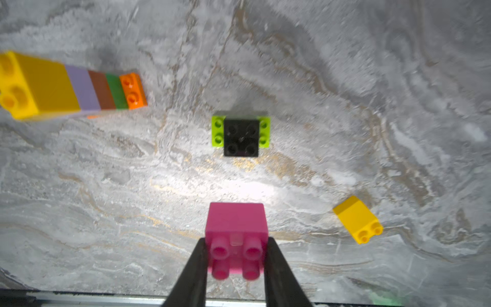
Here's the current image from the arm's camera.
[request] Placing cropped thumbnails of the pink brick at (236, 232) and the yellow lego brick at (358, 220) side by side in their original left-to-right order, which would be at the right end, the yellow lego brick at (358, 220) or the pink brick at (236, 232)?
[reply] the yellow lego brick
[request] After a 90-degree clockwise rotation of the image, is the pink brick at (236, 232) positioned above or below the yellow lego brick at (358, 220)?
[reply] above
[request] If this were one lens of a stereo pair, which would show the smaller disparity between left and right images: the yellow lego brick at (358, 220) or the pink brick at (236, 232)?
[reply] the yellow lego brick
